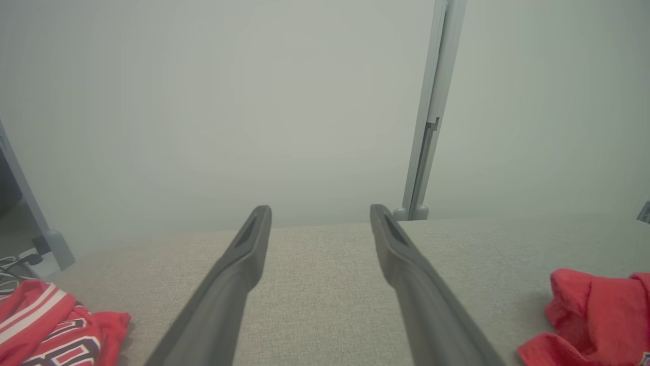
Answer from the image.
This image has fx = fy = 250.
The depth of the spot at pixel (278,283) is 0.293 metres.
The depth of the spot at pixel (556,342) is 0.193 metres.
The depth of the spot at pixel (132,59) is 0.485 metres.
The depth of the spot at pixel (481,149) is 0.703 metres.
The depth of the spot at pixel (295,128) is 0.603 metres.
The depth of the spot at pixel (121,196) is 0.597 metres.
